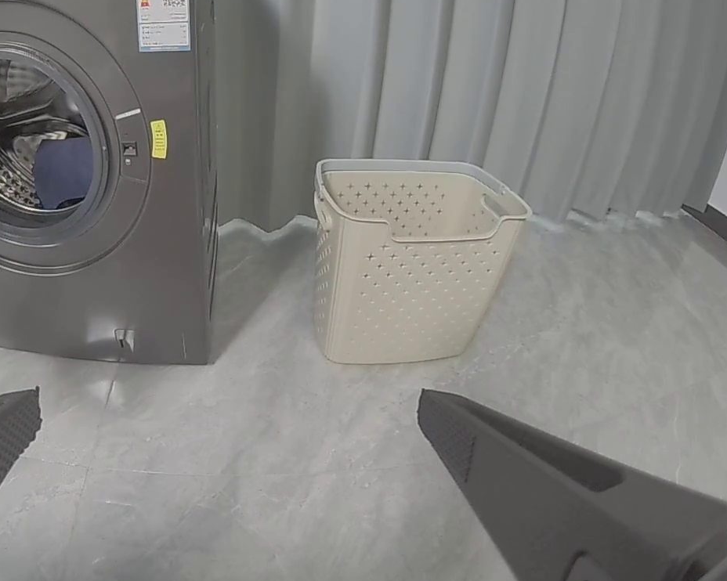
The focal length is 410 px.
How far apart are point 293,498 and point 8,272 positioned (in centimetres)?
61.8

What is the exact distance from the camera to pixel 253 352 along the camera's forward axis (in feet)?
2.789

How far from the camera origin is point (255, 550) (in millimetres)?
556

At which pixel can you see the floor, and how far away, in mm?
[342, 530], 613 mm

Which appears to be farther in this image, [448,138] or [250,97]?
[448,138]

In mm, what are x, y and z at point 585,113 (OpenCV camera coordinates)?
(764, -525, 1260)

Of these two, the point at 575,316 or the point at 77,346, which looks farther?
the point at 575,316

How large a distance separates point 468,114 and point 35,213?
1161 mm

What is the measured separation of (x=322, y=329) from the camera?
2.817ft

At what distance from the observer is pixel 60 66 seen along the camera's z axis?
1.215ft

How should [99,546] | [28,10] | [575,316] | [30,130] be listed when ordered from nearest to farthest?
1. [28,10]
2. [99,546]
3. [30,130]
4. [575,316]

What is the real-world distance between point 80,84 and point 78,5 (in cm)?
10.9

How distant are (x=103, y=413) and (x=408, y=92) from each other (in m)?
1.075

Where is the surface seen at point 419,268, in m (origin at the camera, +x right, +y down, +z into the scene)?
(0.098, -0.036, 0.746)

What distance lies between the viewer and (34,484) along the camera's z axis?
1.653ft

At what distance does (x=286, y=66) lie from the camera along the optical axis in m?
0.922

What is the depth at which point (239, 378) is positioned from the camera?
791mm

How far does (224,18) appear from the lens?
0.814 meters
